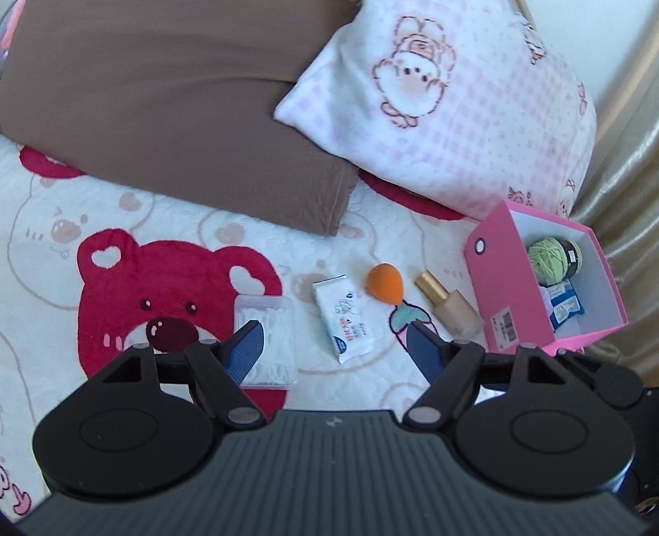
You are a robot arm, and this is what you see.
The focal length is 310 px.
Leave the rightmost of the two items and take the other. Which one gets taken, the white packet located at (344, 320) or the gold-capped beige bottle located at (447, 307)?
the white packet
If this photo were rotated a full 360 degrees, would the white packet located at (344, 320) end up to the right or left of the gold-capped beige bottle located at (447, 307)?
left
